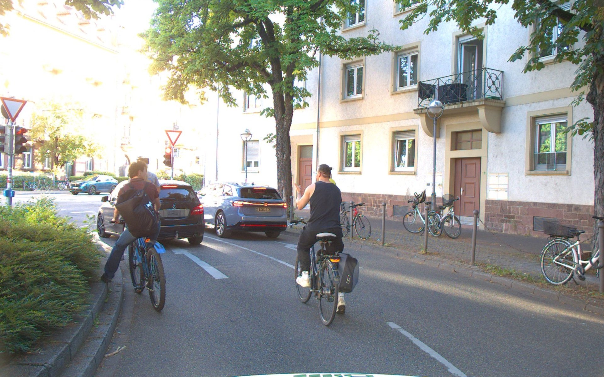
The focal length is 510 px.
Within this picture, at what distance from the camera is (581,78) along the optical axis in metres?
8.75

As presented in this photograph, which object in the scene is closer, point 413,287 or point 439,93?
point 413,287

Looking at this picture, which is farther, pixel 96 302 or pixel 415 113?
pixel 415 113

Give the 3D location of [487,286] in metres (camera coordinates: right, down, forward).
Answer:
(2.92, 1.56, 8.22)

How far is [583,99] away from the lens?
31.9ft

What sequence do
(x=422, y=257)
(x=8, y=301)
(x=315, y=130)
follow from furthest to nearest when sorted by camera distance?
1. (x=315, y=130)
2. (x=422, y=257)
3. (x=8, y=301)

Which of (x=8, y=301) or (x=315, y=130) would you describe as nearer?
(x=8, y=301)

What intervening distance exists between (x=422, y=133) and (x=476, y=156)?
2611 mm

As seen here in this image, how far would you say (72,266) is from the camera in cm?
560

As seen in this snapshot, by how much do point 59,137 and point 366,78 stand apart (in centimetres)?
3714

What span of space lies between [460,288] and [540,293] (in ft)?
3.96

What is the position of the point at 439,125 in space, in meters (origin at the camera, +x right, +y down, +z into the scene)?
(4.79, -2.05, 18.28)

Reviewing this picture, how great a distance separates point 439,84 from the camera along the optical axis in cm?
1830

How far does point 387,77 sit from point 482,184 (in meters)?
6.23

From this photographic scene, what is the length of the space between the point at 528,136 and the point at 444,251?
5.73 meters

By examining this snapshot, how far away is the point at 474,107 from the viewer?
16350 mm

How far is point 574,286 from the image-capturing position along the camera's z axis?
314 inches

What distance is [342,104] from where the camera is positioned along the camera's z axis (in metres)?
22.6

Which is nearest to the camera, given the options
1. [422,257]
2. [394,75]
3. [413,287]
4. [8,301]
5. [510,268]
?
[8,301]

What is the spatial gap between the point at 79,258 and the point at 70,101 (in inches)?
1891

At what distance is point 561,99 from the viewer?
14205 millimetres

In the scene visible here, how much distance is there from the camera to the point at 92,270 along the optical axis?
19.5 ft

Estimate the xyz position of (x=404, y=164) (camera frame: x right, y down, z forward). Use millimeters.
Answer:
(3895, -786, 20299)
